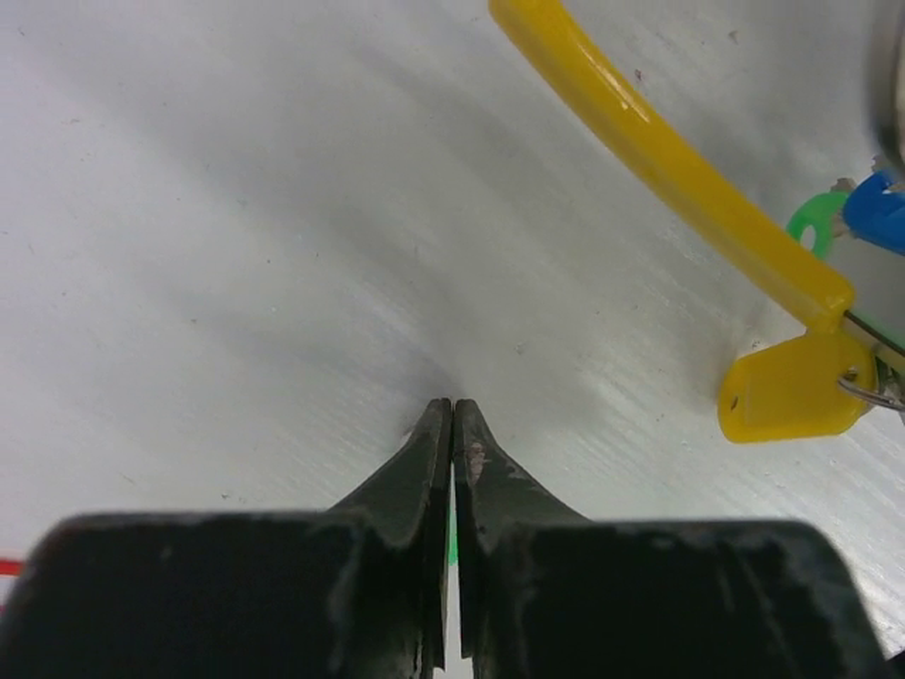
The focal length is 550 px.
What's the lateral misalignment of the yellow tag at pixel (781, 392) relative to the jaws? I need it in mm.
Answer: 71 mm right.
